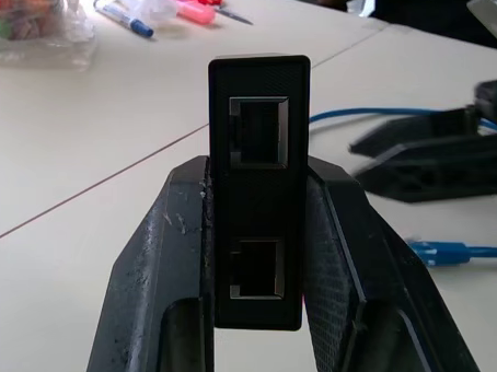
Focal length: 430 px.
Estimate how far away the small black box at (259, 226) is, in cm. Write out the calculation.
Real size ≈ 5.4 cm
Edges: (259, 57), (259, 329)
Size in the image = 329 - 57 = 272 px
Depth = focal length × real size / size in the image = 430 × 5.4 / 272 = 8.5 cm
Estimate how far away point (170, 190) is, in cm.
7.6
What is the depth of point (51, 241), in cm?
19.9
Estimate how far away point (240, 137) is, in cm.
8.5
